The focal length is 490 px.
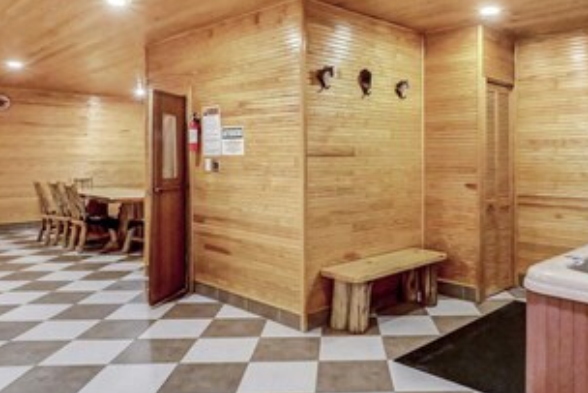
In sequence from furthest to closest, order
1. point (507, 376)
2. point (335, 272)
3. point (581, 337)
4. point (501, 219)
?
point (501, 219)
point (335, 272)
point (507, 376)
point (581, 337)

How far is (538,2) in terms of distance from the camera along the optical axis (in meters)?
3.28

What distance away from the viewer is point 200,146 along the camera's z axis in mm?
4498

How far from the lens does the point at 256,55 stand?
383 cm

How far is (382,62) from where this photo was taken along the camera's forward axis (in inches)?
155

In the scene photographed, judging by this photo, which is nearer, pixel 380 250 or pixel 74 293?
pixel 380 250

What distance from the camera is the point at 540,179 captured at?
4.23m

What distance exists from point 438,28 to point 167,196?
9.12ft

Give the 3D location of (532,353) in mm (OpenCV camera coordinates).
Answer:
(1162, 749, 2274)

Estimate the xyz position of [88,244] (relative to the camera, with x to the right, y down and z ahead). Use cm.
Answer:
(-274, 62, 735)

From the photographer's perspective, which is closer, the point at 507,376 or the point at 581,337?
the point at 581,337

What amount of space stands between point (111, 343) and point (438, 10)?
3321 mm

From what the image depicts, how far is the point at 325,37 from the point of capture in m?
3.55

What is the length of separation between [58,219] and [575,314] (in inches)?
275

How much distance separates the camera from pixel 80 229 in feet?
23.3

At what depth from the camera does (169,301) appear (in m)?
4.50

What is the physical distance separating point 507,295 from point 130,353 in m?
3.05

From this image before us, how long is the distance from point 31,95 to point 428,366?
8195 mm

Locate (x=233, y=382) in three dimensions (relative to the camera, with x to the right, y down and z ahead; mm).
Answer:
(-304, 1019, 2900)

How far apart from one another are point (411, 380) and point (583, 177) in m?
2.49

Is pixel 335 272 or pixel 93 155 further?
pixel 93 155

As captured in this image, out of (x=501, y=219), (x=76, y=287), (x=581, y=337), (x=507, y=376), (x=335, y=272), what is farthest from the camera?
(x=76, y=287)

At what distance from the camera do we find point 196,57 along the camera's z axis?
4.46m
